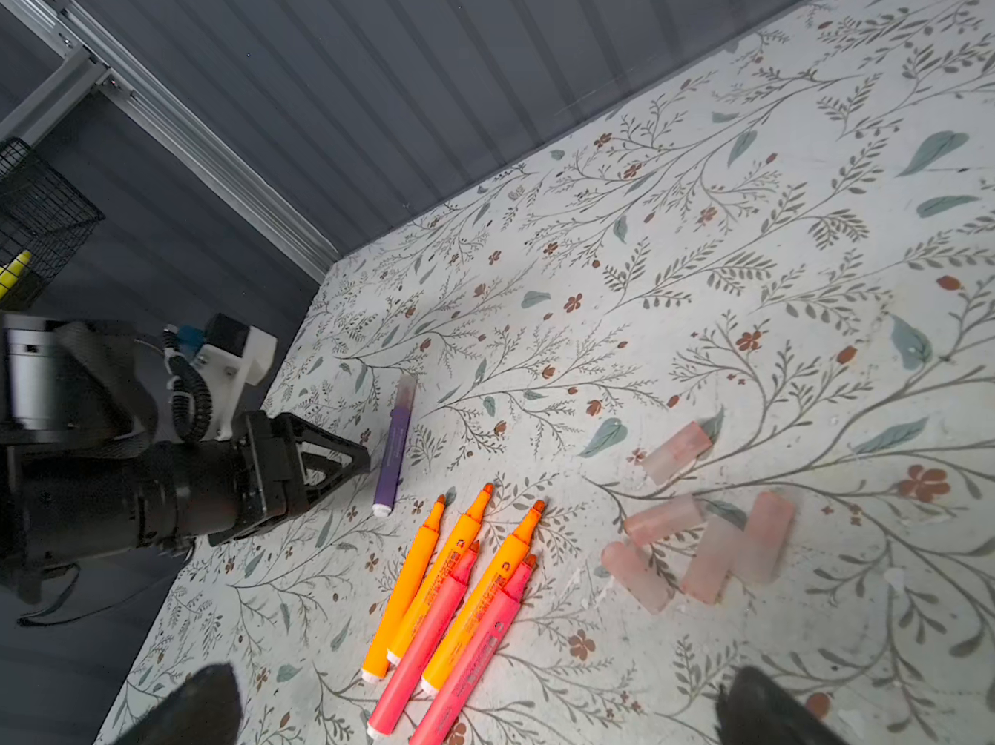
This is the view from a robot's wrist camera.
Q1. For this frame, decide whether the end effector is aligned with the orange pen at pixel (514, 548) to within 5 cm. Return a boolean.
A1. False

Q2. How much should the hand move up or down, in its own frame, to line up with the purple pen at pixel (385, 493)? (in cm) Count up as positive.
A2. -15.0

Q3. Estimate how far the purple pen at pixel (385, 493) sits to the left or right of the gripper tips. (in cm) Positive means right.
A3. -8.5

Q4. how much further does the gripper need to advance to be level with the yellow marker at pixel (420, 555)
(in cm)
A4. 20.7

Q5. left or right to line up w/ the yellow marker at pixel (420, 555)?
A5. left

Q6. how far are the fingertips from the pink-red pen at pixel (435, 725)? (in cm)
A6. 20.9

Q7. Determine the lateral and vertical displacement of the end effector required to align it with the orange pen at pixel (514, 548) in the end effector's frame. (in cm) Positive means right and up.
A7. 1.6, -11.3

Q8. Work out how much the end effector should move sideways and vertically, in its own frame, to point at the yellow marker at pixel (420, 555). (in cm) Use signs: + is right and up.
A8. -4.7, -15.0

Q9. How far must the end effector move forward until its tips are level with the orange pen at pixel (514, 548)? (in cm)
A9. 17.1

